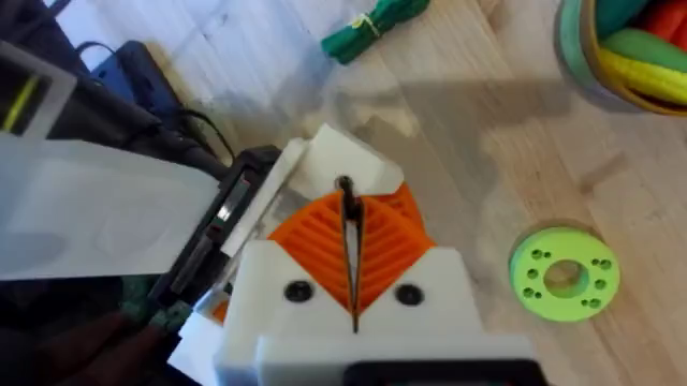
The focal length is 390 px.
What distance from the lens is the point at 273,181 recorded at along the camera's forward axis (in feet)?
0.654

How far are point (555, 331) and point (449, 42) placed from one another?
0.975ft

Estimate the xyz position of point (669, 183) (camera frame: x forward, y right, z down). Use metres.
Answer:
(0.338, 0.277, -0.003)

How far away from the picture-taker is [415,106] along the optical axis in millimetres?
362

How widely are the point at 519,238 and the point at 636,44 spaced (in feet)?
0.614

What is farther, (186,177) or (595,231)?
(595,231)

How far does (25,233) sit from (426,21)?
0.319m

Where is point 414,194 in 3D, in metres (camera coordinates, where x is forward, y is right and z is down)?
(0.381, 0.065, 0.007)

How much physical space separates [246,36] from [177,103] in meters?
0.099

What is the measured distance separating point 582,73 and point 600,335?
256 millimetres

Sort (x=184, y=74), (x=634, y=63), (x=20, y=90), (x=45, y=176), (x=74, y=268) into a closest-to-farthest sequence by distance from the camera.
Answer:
(x=20, y=90) < (x=45, y=176) < (x=74, y=268) < (x=634, y=63) < (x=184, y=74)

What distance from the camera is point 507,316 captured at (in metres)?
0.392

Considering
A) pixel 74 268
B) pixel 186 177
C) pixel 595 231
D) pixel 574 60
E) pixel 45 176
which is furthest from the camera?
pixel 595 231

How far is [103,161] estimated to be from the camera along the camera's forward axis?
157mm

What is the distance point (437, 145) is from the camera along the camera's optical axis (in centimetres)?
36.7

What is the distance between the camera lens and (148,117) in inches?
9.06

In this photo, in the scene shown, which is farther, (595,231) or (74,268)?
(595,231)

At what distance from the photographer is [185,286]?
216 mm

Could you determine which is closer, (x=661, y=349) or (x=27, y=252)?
(x=27, y=252)

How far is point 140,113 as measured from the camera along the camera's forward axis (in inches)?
8.95

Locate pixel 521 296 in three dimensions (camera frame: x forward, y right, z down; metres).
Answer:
(0.364, 0.161, 0.102)

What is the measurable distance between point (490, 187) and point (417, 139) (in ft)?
0.266

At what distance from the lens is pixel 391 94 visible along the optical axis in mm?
364
